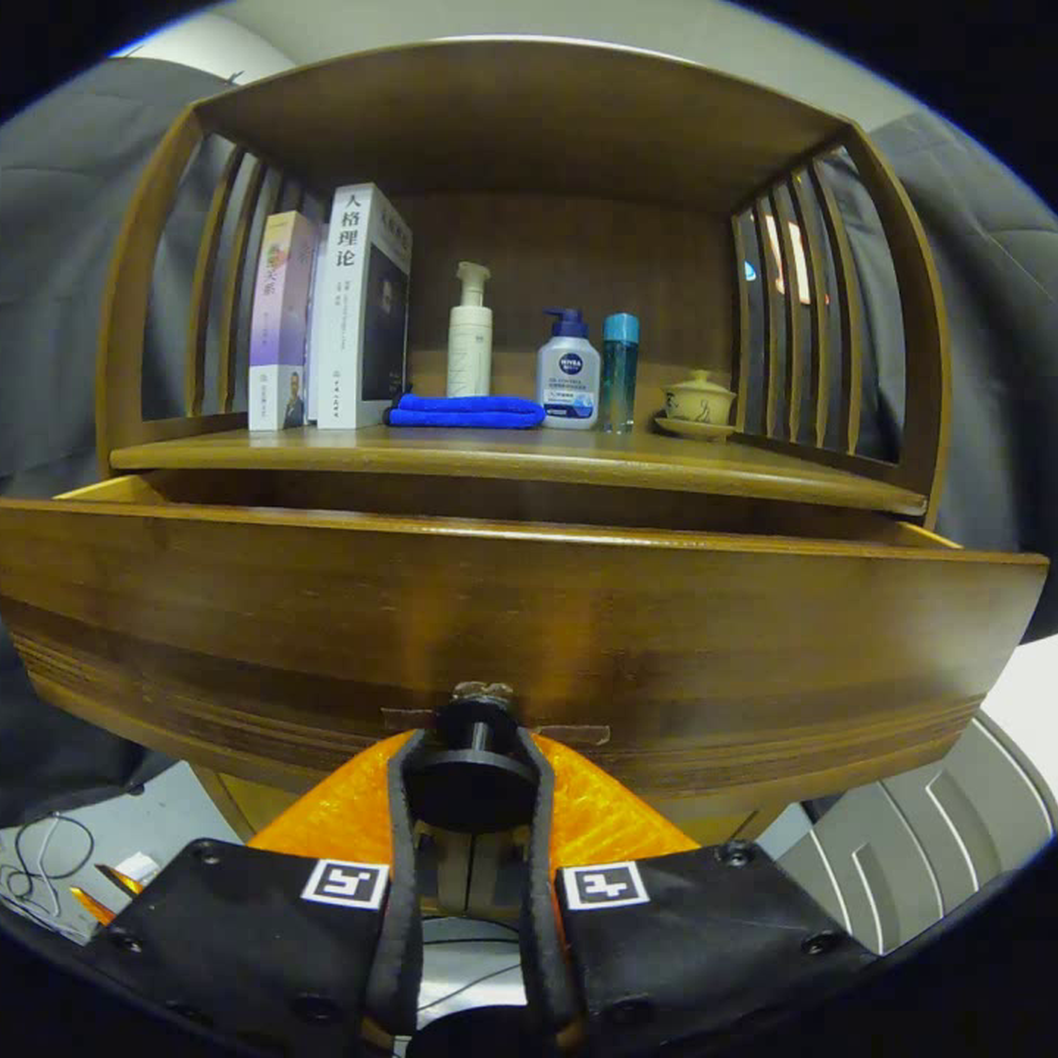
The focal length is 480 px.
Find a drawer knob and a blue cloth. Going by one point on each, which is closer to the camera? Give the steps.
Drawer knob: pixel (472, 786), depth ≈ 10.9 cm
Blue cloth: pixel (466, 412), depth ≈ 39.1 cm
Compare the depths: 10.9 < 39.1
Answer: drawer knob
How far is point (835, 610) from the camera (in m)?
0.124
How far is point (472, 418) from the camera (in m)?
0.389
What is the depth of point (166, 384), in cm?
67.4
